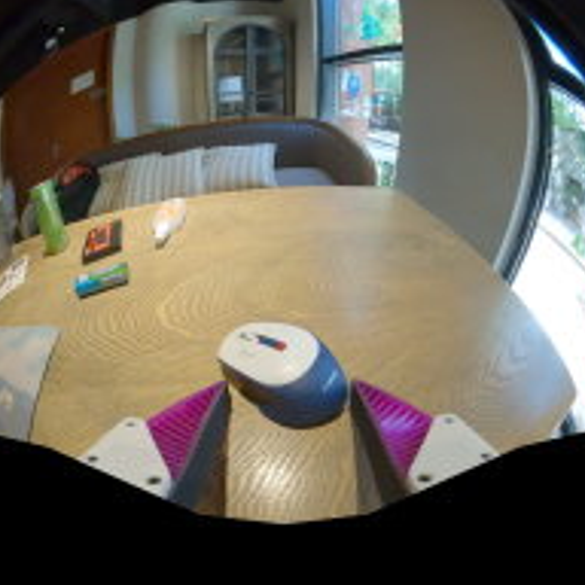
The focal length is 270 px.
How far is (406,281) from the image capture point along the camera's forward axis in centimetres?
31.8

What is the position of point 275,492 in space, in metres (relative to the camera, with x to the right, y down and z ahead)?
(-0.010, 0.136, 0.142)

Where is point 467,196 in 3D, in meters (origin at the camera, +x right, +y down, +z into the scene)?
(0.644, -0.341, 0.768)

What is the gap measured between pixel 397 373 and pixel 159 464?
0.204m

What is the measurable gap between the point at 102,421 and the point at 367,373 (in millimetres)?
239

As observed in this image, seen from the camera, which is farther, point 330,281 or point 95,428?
point 330,281

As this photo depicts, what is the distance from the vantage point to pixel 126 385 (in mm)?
197

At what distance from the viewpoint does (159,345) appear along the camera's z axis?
23.5cm

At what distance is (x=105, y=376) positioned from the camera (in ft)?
0.654

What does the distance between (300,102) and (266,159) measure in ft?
4.575

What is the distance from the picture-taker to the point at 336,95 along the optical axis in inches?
67.90

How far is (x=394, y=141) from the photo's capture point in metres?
1.365

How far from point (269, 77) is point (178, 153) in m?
1.597

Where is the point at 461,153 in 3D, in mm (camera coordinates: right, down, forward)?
(625, -496, 723)

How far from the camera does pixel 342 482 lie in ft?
0.480

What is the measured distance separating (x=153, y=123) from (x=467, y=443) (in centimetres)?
301.9

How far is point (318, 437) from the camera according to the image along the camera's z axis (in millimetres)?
176

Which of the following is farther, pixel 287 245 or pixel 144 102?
pixel 144 102

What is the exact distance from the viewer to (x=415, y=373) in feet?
0.712

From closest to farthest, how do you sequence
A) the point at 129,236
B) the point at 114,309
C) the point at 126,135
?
the point at 114,309, the point at 129,236, the point at 126,135

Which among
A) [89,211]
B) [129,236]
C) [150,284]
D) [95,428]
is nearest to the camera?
[95,428]

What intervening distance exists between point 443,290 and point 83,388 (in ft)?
1.396
